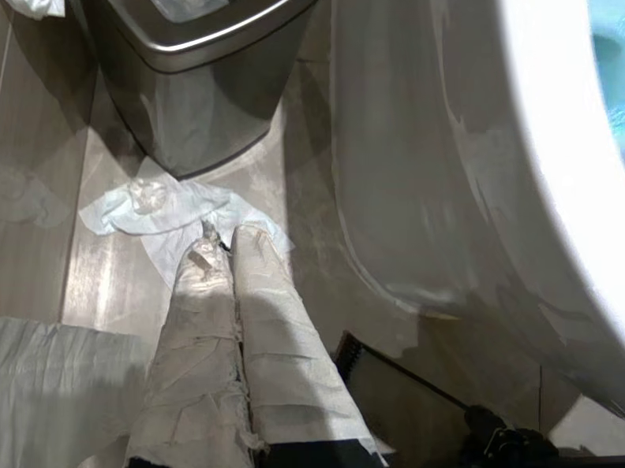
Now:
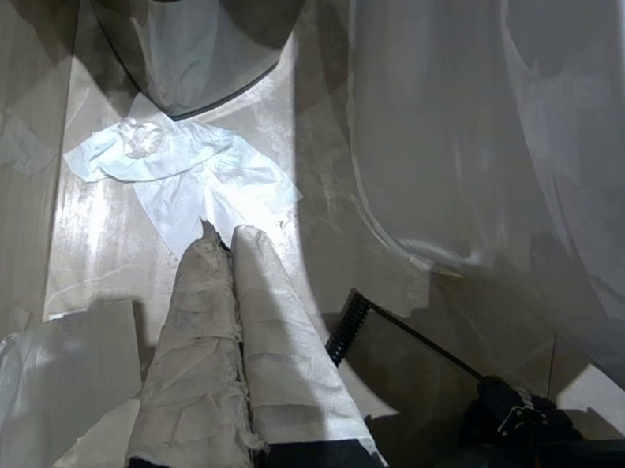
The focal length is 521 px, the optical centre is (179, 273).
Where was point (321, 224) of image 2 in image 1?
[313, 272]
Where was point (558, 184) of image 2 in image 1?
[490, 210]
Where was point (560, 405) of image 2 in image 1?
[552, 442]
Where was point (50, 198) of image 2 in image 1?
[66, 249]
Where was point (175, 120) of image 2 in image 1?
[179, 180]
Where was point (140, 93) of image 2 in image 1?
[148, 157]
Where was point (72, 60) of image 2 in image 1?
[88, 130]
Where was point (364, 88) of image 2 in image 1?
[346, 151]
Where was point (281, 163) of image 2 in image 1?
[274, 217]
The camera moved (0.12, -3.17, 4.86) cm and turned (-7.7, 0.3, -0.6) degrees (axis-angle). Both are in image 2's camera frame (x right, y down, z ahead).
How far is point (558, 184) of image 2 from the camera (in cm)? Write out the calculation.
In image 1: (490, 210)
Lens distortion: small
With the camera's turn undone = (490, 210) rotated by (7.7, -0.3, 0.6) degrees = (495, 141)
Disparity in x = 495 - 558 = -63 px
Pixels from centre = 495 - 179 = 316 px
Depth = (focal length * move right - pixels from centre * move ahead) / disparity = (521 * 0.12 - 316 * 4.86) / (-63) = (62.52 - 1535.76) / (-63) = -1473.24 / (-63) = 23.4 cm
